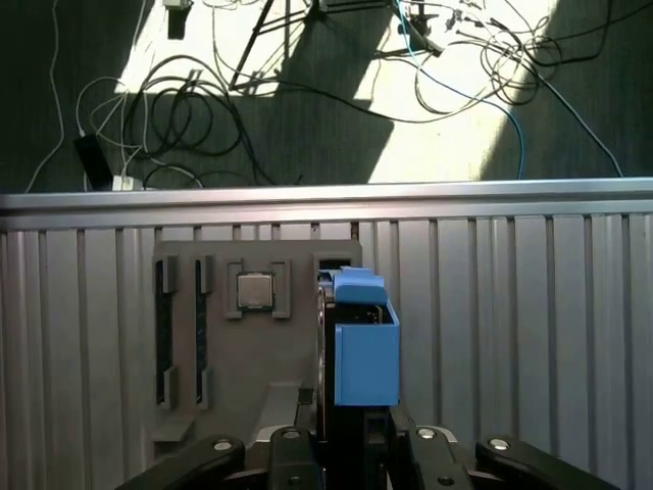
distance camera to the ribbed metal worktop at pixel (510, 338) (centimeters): 41.2
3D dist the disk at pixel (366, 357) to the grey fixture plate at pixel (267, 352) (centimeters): 30.5
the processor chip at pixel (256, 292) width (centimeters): 3.4
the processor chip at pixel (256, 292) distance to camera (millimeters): 390
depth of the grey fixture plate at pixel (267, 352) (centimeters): 40.2
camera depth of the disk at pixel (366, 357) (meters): 0.114
